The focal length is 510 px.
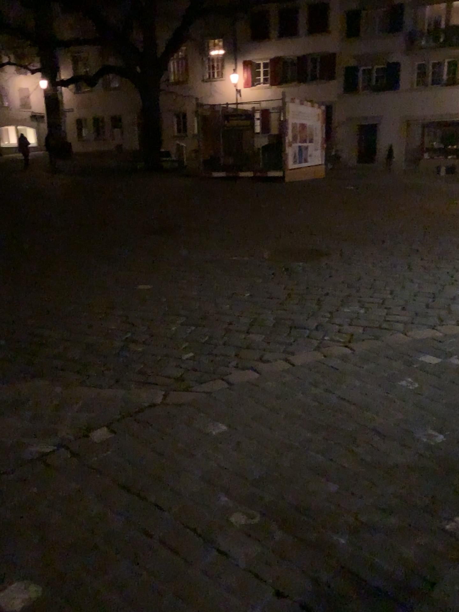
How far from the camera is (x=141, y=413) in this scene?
2441 millimetres

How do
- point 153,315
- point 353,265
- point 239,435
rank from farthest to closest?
point 353,265 → point 153,315 → point 239,435

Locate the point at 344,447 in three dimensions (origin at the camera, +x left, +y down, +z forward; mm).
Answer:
(-473, 604, 2070)

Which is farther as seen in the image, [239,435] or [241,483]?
[239,435]

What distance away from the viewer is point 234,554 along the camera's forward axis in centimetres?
153

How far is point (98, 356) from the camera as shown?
10.3ft

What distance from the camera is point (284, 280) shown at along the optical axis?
4.62 m

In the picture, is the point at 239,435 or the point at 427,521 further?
the point at 239,435

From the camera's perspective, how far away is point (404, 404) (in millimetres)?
2369

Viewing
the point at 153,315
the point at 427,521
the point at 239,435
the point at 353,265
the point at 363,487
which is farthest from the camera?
the point at 353,265

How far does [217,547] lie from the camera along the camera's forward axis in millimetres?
1561

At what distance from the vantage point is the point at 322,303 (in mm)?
3941

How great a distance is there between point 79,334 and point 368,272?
8.74ft

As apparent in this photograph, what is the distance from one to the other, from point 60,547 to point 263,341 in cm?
189

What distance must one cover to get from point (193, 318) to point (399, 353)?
1.50 meters

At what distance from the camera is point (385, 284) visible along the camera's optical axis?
4328 millimetres

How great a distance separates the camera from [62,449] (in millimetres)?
2164

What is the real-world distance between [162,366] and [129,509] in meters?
1.27

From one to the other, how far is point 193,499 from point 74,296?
114 inches

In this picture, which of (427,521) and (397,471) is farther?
(397,471)

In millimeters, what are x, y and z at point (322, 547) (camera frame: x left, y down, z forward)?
(-286, 753, 1538)

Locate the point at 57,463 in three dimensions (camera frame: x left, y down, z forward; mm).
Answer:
(696, 669, 2062)

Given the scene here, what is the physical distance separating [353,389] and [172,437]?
0.95 m
